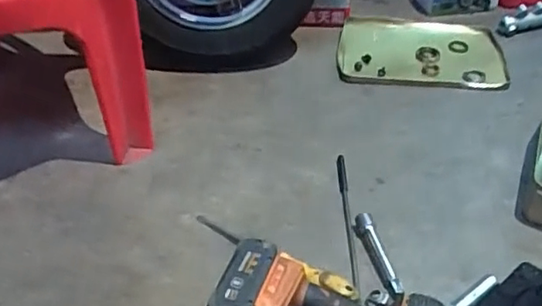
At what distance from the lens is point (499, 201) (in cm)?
83.0

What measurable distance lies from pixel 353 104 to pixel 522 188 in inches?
12.47

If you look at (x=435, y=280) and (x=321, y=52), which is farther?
(x=321, y=52)

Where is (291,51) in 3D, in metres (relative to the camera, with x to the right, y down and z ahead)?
(0.041, -0.194, 1.147)

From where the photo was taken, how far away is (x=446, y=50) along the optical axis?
1.154 m

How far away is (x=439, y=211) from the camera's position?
32.17 inches

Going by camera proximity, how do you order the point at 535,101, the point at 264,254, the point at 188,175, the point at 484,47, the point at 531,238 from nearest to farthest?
1. the point at 264,254
2. the point at 531,238
3. the point at 188,175
4. the point at 535,101
5. the point at 484,47

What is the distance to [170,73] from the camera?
1.091m

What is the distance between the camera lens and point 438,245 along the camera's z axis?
0.771 metres

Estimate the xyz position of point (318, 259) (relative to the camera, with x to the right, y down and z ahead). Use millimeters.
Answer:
(60, 132, 751)

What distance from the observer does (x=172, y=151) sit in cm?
92.7

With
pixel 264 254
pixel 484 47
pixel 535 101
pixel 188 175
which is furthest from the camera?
pixel 484 47

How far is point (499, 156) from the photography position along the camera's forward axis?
90.3cm

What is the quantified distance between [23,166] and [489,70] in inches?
31.98

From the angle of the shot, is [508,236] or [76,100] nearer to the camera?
[508,236]

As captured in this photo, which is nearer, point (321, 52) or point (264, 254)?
point (264, 254)

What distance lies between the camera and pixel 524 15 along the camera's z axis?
4.012 ft

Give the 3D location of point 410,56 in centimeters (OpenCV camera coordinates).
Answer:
(26.5, -18.1, 111.4)

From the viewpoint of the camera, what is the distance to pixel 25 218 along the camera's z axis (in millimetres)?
844

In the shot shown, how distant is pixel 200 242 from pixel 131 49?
10.89 inches

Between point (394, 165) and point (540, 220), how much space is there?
218 millimetres

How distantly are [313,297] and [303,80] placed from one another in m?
0.502

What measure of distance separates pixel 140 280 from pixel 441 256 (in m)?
0.376
